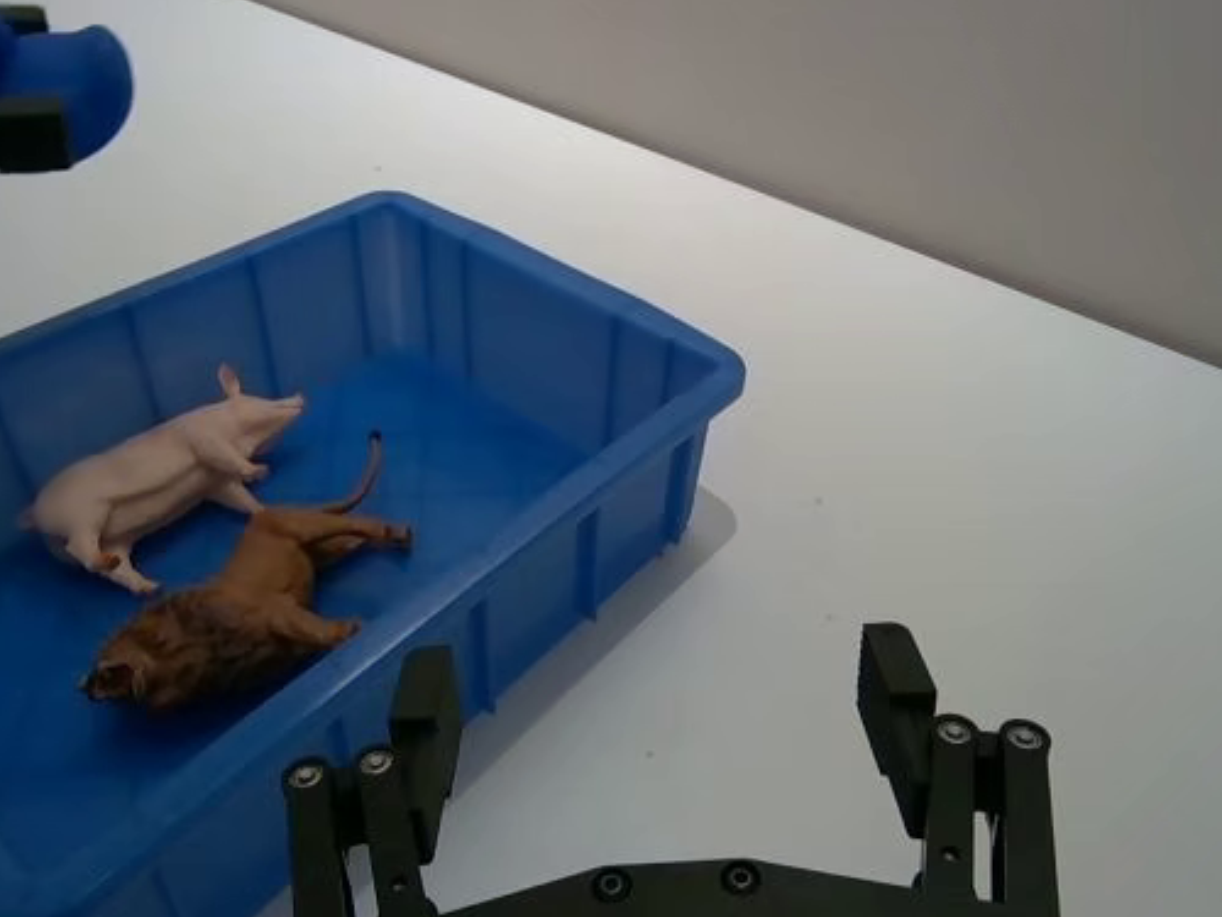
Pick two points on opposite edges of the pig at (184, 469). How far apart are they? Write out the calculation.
Physical size ≈ 8.4 cm
Endpoints: (68, 561), (274, 399)
Size in the image = √((274 - 68)² + (561 - 399)²) = 262 px
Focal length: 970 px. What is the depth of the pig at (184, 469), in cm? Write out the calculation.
Distance = focal length × physical size / size in the image = 970 × 8.4 / 262 = 31.1 cm
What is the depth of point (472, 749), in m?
0.276
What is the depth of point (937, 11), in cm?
47.6
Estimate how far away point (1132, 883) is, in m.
0.261
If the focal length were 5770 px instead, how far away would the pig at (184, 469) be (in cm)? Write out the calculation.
Distance = focal length × physical size / size in the image = 5770 × 8.4 / 262 = 185.0 cm
